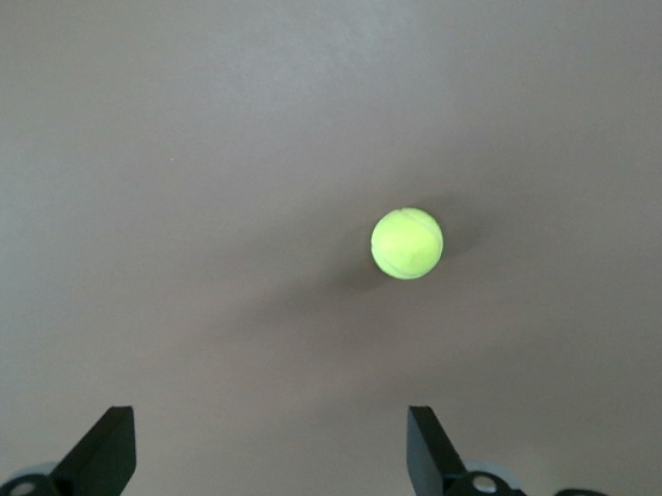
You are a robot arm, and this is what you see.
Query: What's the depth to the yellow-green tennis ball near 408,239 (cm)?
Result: ~41.0 cm.
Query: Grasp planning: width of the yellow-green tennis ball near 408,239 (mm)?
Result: ~63 mm.
